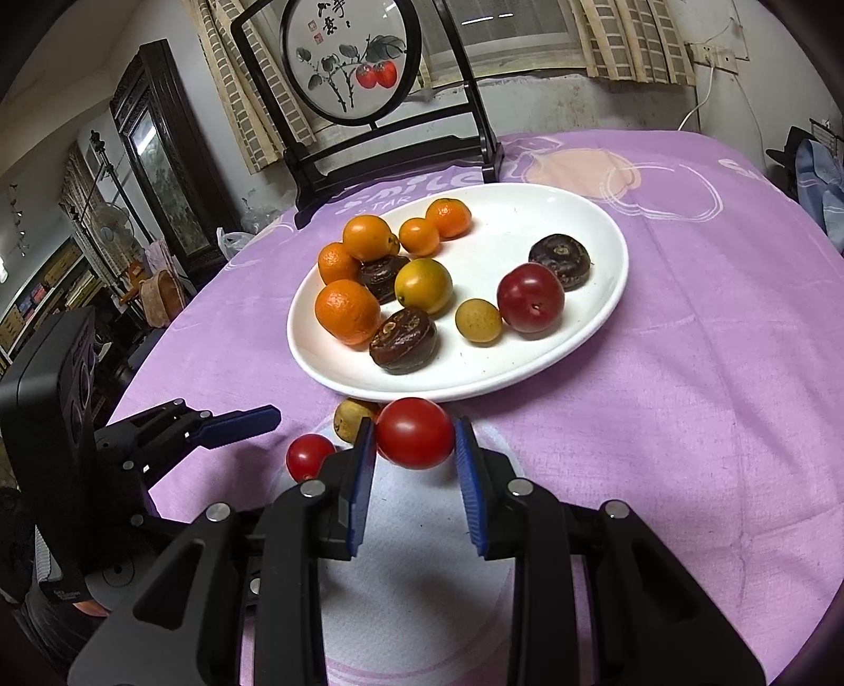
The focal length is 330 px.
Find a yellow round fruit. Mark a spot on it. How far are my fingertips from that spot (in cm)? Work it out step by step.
Where the fingertips would meet: pixel (420, 434), depth ≈ 12.9 cm
Yellow round fruit: pixel (423, 282), depth ≈ 20.3 cm
Forward = object depth - fingertip depth = 20.3 - 12.9 = 7.4 cm
Right of the fingertips ≈ 0.2 cm
Down from the fingertips ≈ -7.6 cm
Distance = √(forward² + right² + down²) = √(7.4² + 0.2² + (-7.6)²) = 10.6 cm
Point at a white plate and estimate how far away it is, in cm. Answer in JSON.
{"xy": [511, 215], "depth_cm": 28.5}
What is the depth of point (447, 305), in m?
0.228
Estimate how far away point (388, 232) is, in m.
0.242
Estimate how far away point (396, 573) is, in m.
0.122
